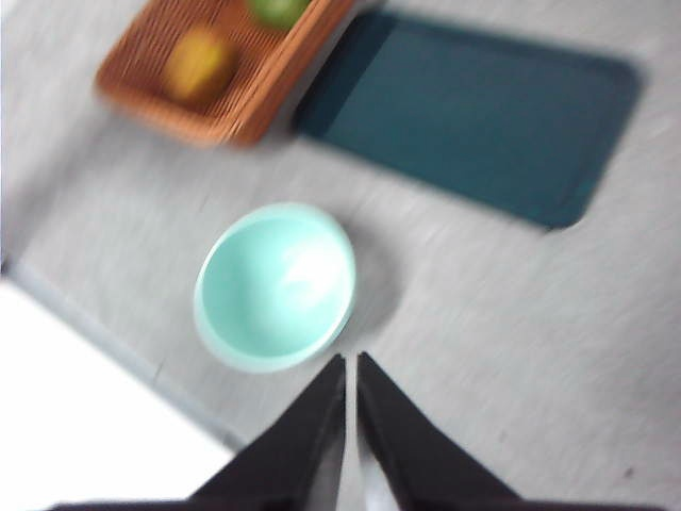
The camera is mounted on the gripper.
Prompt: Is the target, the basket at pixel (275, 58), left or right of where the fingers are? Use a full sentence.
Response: To grasp the basket at pixel (275, 58), the jaws have to slide left.

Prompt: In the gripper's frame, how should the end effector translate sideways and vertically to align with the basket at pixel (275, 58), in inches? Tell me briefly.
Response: The gripper should go 2.5 inches left and 3.1 inches up.

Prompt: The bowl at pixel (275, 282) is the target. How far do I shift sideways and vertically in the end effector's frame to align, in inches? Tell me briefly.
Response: Go 2.5 inches left and 3.8 inches down.

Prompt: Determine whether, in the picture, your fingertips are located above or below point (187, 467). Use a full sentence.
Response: The fingertips appear above point (187, 467) in the picture.

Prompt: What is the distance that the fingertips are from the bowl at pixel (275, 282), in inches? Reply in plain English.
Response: Straight-line range from the fingertips to the bowl at pixel (275, 282): 11.4 inches.

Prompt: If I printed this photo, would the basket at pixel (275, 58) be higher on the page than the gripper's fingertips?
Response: Yes.

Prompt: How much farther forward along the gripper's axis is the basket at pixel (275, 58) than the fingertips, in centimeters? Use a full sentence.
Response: Counting only the direction the gripper points, the basket at pixel (275, 58) is ahead of the jaw tips by 33.9 centimeters.

